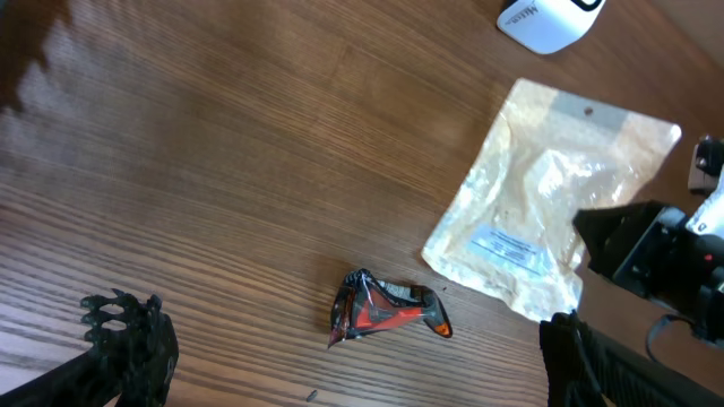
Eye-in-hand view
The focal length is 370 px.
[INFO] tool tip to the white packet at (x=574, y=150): 33.6 cm.
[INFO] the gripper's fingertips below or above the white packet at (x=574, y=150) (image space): Below.
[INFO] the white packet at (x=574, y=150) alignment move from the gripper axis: 20.2 cm to the right, then 3.5 cm down.
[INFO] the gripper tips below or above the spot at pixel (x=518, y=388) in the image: Above.
